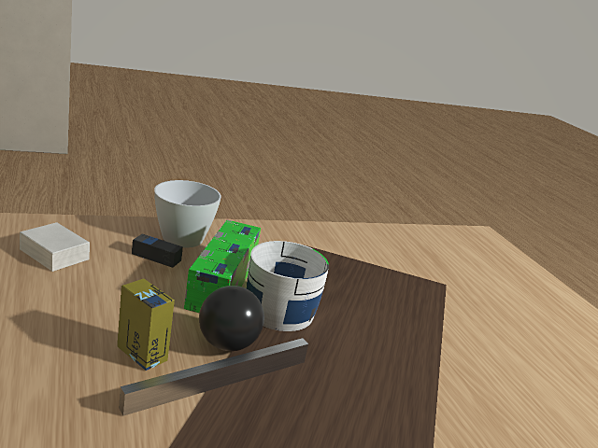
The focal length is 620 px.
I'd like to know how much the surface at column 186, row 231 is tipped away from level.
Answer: approx. 74 degrees
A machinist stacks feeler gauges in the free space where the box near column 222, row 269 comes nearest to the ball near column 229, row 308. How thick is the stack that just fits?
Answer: approx. 0.015 meters
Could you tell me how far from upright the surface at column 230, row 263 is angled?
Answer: approx. 90 degrees
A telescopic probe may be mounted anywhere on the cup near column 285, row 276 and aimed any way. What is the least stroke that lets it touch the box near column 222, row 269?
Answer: approx. 0.011 meters
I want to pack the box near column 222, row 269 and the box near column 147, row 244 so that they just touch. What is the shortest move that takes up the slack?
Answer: approx. 0.041 meters
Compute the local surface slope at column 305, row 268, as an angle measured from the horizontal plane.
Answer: approx. 88 degrees
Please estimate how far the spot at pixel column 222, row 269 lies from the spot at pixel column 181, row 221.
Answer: approx. 0.142 meters
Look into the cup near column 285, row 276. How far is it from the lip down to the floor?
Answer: approx. 0.066 meters
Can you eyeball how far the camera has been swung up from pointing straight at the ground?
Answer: approx. 66 degrees
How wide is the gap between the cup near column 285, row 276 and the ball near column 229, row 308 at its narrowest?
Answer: approx. 0.019 meters
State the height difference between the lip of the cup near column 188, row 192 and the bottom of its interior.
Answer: approx. 0.065 meters
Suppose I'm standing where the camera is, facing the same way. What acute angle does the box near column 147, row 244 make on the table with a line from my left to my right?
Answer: approx. 18 degrees
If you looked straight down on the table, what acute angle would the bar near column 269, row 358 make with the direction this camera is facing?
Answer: approx. 50 degrees
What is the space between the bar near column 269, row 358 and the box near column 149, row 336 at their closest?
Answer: approx. 0.038 meters
